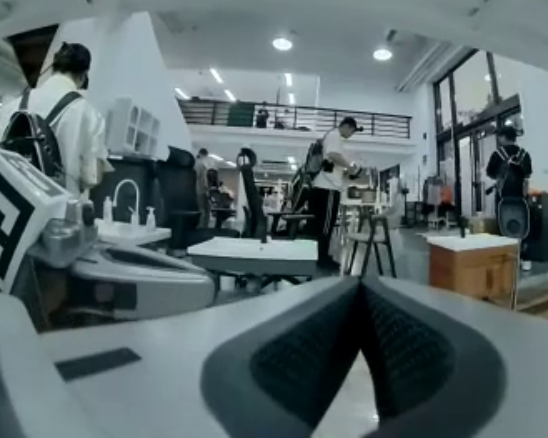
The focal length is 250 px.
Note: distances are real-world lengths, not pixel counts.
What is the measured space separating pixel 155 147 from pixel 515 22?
5167 mm

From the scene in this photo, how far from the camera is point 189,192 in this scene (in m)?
2.420

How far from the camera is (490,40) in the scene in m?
1.357

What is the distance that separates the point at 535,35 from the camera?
3.884 ft

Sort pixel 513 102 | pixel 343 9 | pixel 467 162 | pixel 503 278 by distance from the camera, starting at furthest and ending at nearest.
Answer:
pixel 467 162 → pixel 513 102 → pixel 343 9 → pixel 503 278

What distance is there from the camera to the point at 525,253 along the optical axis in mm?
1991

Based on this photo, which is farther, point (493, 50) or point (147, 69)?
point (147, 69)

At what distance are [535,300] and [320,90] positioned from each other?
7.061m

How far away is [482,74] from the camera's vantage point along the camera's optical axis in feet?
11.847

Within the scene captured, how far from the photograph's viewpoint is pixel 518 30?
4.045ft

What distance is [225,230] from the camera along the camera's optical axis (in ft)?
7.774

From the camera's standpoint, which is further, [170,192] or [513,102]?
[513,102]

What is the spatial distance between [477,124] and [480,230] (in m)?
2.710

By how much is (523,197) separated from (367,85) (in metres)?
6.148

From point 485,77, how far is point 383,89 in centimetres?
325.8

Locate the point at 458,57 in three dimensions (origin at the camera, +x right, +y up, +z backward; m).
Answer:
(4.420, 3.960, -4.182)

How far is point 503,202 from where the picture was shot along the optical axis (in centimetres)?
180.8

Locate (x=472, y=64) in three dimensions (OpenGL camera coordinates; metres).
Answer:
(4.536, 3.590, -3.884)

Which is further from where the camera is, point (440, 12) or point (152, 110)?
point (152, 110)

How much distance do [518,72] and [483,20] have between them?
2494 mm

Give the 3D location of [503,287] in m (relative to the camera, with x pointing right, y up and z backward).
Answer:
(1.520, -0.595, -1.301)

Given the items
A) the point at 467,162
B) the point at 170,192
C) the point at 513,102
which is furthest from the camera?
the point at 467,162

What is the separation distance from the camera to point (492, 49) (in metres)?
1.453
